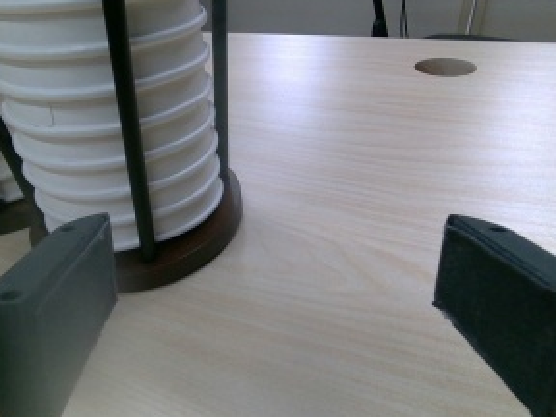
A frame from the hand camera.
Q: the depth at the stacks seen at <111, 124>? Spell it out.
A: Fourteen centimetres.
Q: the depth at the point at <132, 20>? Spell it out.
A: Thirteen centimetres.
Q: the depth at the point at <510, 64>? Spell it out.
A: Thirty-seven centimetres.
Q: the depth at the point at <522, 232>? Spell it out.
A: Twenty centimetres.
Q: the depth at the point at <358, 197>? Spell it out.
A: Twenty-three centimetres.
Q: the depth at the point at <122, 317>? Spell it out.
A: Seventeen centimetres.
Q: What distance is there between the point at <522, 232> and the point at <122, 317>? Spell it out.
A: Eighteen centimetres.
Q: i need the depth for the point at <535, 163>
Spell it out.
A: Twenty-five centimetres.
